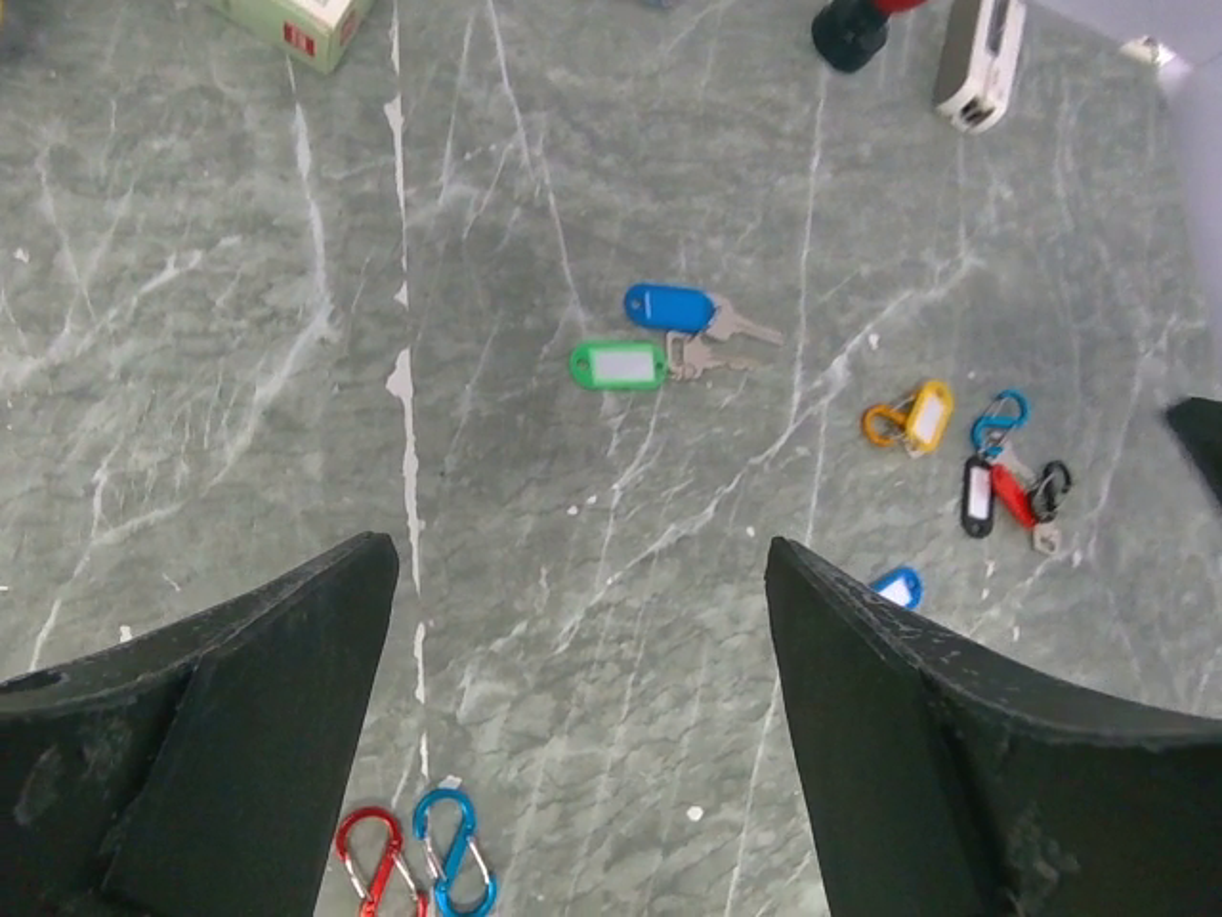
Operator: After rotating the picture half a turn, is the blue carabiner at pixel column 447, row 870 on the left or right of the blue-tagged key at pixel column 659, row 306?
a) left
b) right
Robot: b
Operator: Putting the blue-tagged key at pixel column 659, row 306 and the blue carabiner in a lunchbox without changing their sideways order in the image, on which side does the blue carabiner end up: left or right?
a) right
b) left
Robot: b
